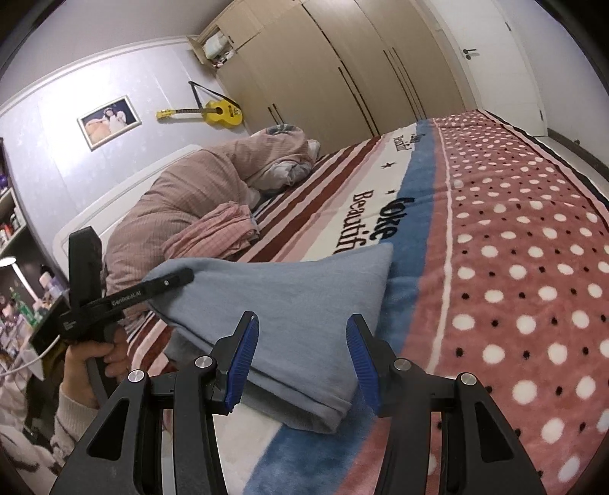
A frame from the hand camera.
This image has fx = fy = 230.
**how far the point at x=182, y=182 from the point at x=472, y=210
[A] 140 cm
[B] 55 cm
[C] 224 cm
[D] 88 cm**
D

**Please tell me whether the point at x=300, y=358 or the point at x=221, y=112 is farther from the camera.
[A] the point at x=300, y=358
[B] the point at x=221, y=112**
B

**What is the depth value of the point at x=493, y=296?
[A] 15 cm
[B] 52 cm
[C] 23 cm
[D] 35 cm**
A

**How far would I have to move to get from the point at x=300, y=358 to the point at x=174, y=281 in a straight line?
[A] 11 cm
[B] 7 cm
[C] 17 cm**
C

